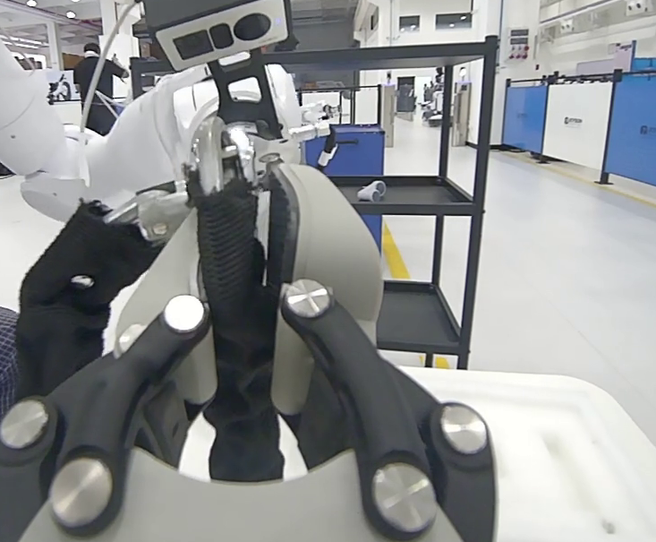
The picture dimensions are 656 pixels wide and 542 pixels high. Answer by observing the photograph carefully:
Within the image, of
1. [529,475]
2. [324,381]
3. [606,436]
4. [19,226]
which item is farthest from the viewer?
[19,226]

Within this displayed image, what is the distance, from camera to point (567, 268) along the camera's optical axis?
2556 mm

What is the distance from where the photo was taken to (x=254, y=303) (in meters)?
0.118

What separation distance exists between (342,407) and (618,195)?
4924mm

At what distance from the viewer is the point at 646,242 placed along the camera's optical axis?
3.031 m

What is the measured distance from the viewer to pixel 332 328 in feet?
0.303

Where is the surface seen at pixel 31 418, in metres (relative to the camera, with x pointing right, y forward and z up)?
(-0.051, 0.070, -0.026)

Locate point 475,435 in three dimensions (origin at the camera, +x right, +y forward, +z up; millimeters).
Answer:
(23, 79, -27)

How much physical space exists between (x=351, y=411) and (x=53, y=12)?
293.04 inches

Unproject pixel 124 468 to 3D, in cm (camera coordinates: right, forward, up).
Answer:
(-3.2, 6.6, -3.1)

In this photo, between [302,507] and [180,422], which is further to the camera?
[180,422]

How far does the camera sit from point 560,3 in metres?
5.813

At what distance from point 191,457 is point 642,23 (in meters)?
6.966

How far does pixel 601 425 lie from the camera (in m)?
0.524

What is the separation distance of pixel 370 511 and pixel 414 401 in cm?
2.3

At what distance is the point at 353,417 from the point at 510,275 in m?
2.512

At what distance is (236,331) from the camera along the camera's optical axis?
0.385 ft

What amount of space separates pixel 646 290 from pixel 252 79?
2667 millimetres

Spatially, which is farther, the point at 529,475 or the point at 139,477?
the point at 529,475

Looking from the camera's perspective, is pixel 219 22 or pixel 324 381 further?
pixel 219 22

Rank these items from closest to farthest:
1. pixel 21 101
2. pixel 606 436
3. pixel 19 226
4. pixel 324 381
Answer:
1. pixel 324 381
2. pixel 21 101
3. pixel 606 436
4. pixel 19 226

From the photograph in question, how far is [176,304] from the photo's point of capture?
0.301ft

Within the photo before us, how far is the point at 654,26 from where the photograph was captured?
5.096m
